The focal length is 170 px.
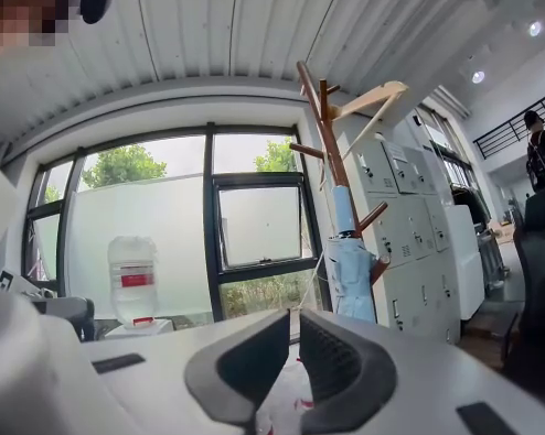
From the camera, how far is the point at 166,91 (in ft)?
4.193

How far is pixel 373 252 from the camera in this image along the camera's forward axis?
80.2 centimetres

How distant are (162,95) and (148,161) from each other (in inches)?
26.26

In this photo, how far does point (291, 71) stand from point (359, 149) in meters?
1.259

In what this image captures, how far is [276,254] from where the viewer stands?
5.301 ft

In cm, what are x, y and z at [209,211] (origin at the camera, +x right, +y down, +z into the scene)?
(-53.1, -4.8, 137.3)

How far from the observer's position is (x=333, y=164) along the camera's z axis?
338mm

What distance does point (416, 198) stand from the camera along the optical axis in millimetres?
933

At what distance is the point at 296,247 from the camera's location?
1.669 m

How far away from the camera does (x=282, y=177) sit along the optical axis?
62.61 inches

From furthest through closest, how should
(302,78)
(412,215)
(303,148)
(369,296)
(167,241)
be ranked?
(167,241), (412,215), (302,78), (303,148), (369,296)

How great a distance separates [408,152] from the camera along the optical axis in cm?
106.9

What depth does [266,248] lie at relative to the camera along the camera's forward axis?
1602mm

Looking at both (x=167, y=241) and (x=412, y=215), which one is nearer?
(x=412, y=215)

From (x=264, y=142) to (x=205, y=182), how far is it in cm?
80.1

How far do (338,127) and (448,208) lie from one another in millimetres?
1391

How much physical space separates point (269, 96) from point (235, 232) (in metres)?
1.434

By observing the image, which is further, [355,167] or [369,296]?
[355,167]

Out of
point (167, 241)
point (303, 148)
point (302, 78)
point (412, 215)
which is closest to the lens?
point (303, 148)

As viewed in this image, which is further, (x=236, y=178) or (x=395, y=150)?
(x=236, y=178)

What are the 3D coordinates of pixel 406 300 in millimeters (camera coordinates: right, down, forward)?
(768, 482, 719)

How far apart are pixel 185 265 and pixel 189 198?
1.942 ft

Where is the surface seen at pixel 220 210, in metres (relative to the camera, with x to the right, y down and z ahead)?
(-0.490, -0.063, 1.543)
